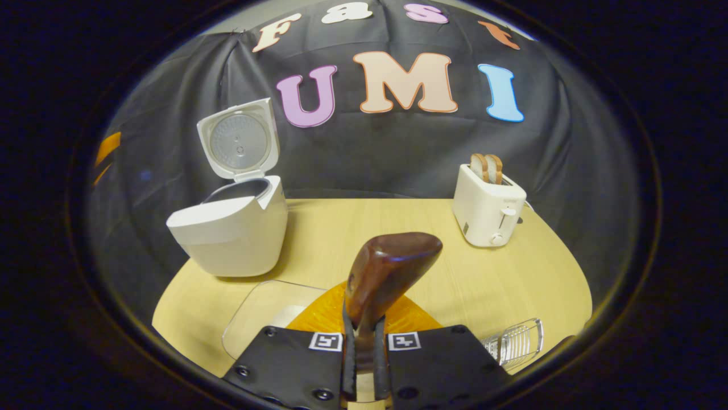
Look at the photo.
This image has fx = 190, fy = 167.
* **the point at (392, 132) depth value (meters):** 0.614
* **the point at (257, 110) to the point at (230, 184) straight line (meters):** 0.234
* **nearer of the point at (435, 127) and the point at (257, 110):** point at (257, 110)
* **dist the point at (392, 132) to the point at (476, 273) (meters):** 0.578
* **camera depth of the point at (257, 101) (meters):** 0.302
